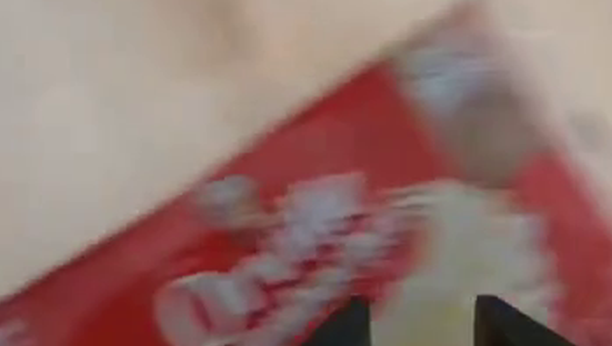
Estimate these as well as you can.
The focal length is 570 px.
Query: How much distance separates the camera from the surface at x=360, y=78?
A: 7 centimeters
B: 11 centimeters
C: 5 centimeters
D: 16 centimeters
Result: D: 16 centimeters
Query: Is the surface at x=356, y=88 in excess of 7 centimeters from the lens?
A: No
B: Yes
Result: B: Yes
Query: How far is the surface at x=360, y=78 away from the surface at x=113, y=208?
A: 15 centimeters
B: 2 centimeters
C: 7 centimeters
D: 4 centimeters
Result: C: 7 centimeters
